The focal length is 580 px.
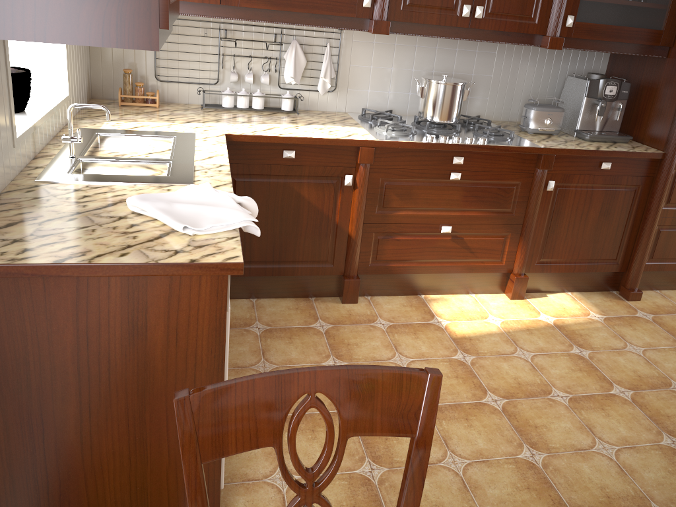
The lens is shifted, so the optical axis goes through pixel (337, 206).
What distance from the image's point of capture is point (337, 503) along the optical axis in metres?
1.71

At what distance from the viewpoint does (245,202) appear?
64.8 inches

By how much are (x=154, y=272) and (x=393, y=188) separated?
160 centimetres

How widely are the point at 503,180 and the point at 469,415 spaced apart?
1.17 meters

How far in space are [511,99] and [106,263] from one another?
2.65 metres

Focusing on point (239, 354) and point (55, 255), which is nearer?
point (55, 255)

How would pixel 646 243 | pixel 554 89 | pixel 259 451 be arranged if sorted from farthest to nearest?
pixel 554 89, pixel 646 243, pixel 259 451

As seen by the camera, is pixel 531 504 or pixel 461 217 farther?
pixel 461 217

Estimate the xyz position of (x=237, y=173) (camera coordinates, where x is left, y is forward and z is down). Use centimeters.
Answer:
(43, 253, -14)

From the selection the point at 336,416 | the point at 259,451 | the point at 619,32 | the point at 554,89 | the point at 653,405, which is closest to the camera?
the point at 259,451

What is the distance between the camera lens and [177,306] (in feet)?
4.30

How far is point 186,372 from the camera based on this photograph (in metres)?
1.38

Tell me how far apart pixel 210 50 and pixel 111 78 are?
0.49m

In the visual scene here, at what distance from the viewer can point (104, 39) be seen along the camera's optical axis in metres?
1.11

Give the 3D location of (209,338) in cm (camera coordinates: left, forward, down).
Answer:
(30, 136, 31)

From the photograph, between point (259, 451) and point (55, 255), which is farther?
point (259, 451)

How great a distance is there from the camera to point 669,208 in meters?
3.10

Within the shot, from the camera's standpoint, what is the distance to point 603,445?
6.72 ft

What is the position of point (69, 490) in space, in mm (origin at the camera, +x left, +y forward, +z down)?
(654, 1421, 690)

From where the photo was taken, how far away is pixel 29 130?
180cm

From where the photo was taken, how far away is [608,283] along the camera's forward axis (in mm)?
3211

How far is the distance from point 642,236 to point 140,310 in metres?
2.69

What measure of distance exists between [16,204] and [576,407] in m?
2.04
